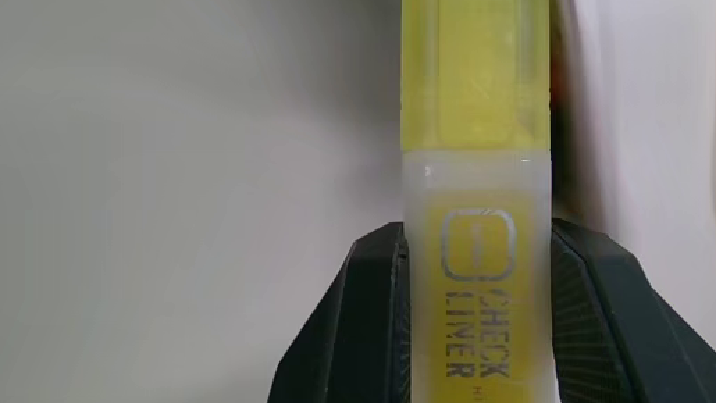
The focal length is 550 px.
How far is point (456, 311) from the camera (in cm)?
8.8
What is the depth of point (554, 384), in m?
0.090
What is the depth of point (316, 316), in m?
0.071
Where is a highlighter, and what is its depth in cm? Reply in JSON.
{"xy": [476, 3], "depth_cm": 9.1}
